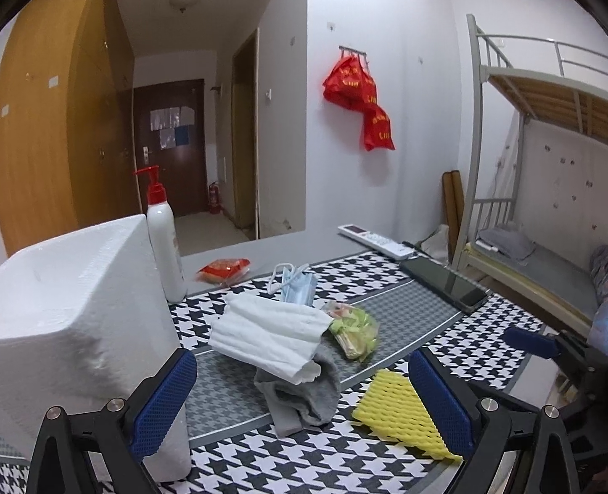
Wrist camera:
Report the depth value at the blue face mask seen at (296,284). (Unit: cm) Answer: 25.1 cm
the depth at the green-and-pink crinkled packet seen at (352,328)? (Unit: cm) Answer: 26.2 cm
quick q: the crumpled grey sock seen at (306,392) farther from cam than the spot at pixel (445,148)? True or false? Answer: false
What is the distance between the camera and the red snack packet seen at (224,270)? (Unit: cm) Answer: 40.0 cm
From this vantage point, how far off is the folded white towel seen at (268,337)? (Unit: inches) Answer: 7.8 in
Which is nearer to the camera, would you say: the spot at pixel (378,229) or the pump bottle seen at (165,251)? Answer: the pump bottle seen at (165,251)
